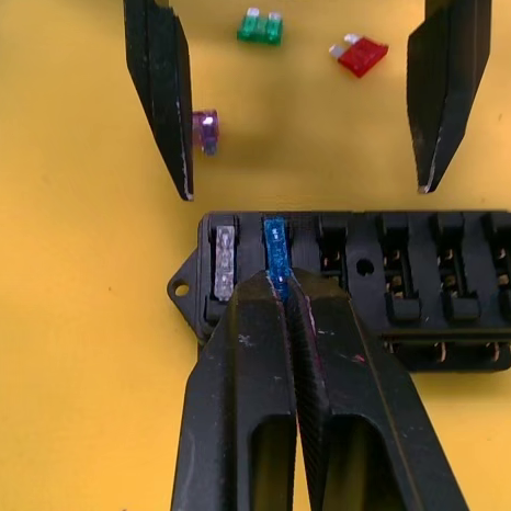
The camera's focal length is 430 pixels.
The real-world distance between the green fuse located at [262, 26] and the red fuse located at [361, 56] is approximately 0.04 m.
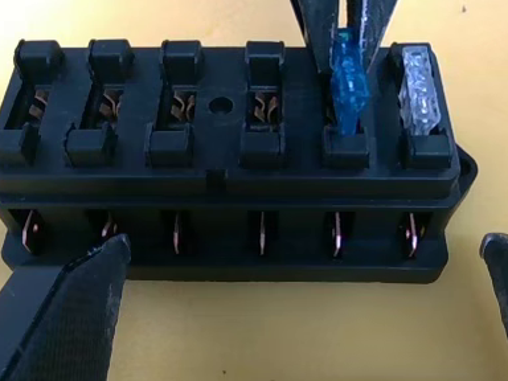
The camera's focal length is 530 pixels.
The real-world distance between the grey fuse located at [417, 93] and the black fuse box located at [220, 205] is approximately 0.04 m.
